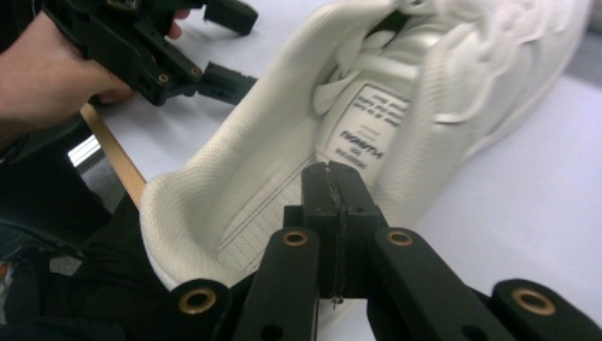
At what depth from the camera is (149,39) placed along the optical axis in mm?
183

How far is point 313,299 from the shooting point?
0.054m

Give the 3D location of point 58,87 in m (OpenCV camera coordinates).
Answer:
(-0.148, -0.051, 0.188)

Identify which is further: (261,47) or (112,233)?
(112,233)

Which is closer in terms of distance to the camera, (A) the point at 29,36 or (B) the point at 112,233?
(A) the point at 29,36

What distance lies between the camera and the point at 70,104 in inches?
7.85

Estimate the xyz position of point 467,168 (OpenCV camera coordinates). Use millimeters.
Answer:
(97, -1, 178)

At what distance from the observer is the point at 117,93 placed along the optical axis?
0.241 m

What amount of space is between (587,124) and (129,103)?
0.321 metres

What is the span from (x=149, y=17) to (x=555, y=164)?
10.24 inches

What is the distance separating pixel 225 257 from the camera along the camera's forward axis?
0.538ft

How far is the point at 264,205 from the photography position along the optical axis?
0.169 metres

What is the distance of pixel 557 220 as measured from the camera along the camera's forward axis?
156mm

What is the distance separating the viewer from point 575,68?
194mm

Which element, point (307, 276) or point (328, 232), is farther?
point (328, 232)

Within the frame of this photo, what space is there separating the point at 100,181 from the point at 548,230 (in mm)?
1327

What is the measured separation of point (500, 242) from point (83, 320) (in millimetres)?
284
